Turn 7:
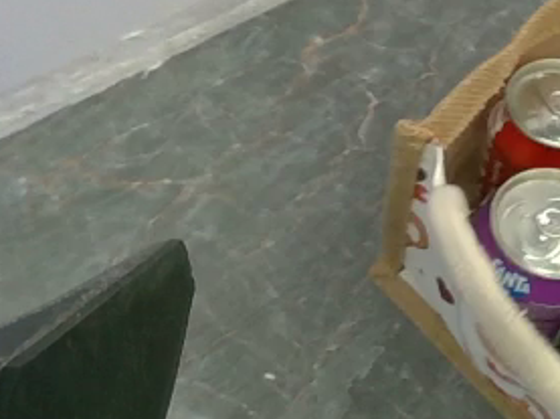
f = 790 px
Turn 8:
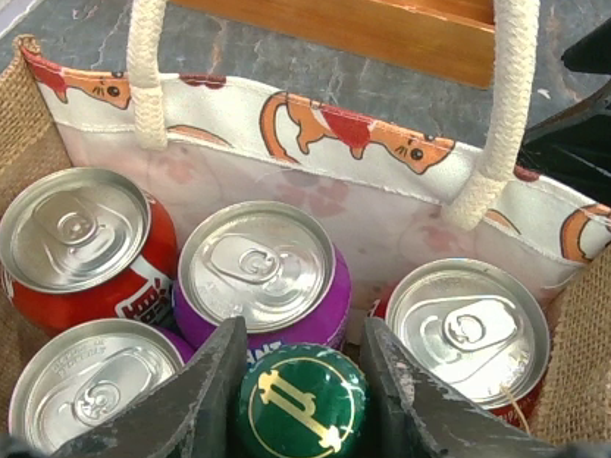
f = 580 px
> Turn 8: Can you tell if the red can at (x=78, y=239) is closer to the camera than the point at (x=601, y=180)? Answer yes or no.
Yes.
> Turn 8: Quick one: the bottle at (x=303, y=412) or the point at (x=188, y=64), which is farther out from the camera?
The point at (x=188, y=64).
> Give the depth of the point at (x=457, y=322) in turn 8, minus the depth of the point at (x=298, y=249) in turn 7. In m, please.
-0.277 m.
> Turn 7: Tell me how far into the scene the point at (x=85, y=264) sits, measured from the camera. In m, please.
0.466 m.
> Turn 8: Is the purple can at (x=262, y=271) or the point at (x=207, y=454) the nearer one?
The point at (x=207, y=454).
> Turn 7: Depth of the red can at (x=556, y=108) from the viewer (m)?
0.353 m.
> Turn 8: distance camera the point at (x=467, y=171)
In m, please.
0.181 m.
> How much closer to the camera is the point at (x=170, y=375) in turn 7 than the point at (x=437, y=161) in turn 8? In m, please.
0.037 m.
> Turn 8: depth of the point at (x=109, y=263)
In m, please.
0.199 m.
